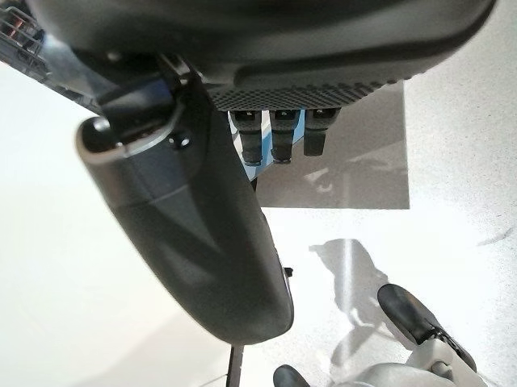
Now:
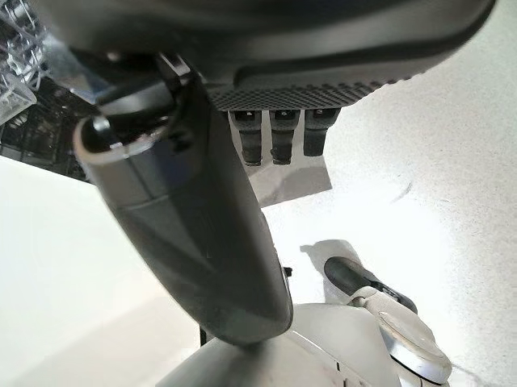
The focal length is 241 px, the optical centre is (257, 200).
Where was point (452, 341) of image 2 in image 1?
out of view
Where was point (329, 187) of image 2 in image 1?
[407, 206]
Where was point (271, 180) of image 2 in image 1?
[338, 181]
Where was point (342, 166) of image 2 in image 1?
[429, 187]
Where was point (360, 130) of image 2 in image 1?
[464, 149]
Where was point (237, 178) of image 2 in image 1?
on the gripper
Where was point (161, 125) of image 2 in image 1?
on the gripper
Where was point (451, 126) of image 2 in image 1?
out of view
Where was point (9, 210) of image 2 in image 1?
hidden
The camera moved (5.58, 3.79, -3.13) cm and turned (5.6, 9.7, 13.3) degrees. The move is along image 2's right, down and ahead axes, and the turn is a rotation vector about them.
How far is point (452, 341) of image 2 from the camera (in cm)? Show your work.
Same point in image 1: out of view, so can't triangulate
Depth ≈ 49.5 cm
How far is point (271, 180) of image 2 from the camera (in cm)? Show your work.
Same point in image 1: (338, 181)
Lens distortion: small
Corrected for the turn = (338, 181) rotated by (-5.6, -9.7, -13.3) degrees = (291, 192)
Parallax in x = 291 - 271 = 20 px
Pixels from centre = 291 - 257 = 34 px
Depth = (focal length * move right - pixels from centre * move ahead) / parallax = (241 * 5.58 - 34 * (-3.13)) / 20 = (1344.78 - (-106.42)) / 20 = 1451.2 / 20 = 72.6 cm
